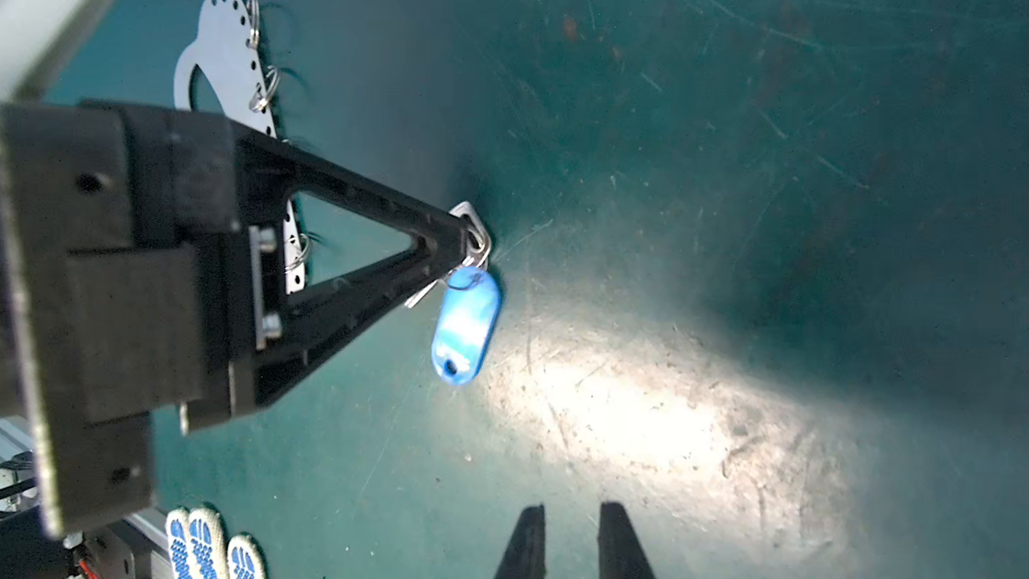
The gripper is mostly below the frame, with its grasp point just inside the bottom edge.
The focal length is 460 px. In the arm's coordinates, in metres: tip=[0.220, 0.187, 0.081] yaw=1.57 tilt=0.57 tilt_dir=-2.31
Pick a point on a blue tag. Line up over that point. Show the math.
Blue tag: pixel (473, 300)
Spot straight below the gripper: (650, 399)
Gap right in the image ≈ -0.070 m
Gap up in the image ≈ 0.029 m
Image right, in the arm's axes = (cos(yaw), sin(yaw)) = (cos(1.57), sin(1.57)) = (0.001, 1.000)
Image up, in the arm's axes = (-sin(yaw), cos(yaw)) = (-1.000, 0.001)
Move = gap right × image right + gap up × image up = -0.070 × (0.001, 1.000) + 0.029 × (-1.000, 0.001) = (-0.029, -0.070) m
Goal = tip + move = (0.220, 0.187) + (-0.029, -0.070) = (0.191, 0.117) m
Length of the move = √((-0.029)² + (-0.070)²) = 0.076 m
Lined up already (within 0.02 m)? 0.076 ≥ 0.02, so no
